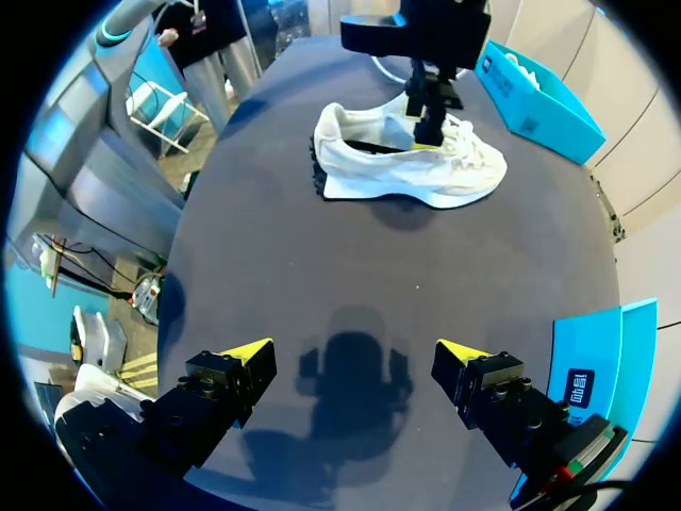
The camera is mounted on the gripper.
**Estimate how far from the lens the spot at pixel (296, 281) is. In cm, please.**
The camera is 27.5 cm from the spot at pixel (296, 281).

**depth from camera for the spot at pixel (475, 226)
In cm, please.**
29.1 cm from the camera.

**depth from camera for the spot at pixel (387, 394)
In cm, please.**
Roughly 23.4 cm.

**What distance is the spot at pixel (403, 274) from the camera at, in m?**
I'd estimate 0.275 m.

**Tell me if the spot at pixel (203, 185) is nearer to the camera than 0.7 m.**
yes

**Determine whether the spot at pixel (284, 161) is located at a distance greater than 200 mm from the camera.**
yes

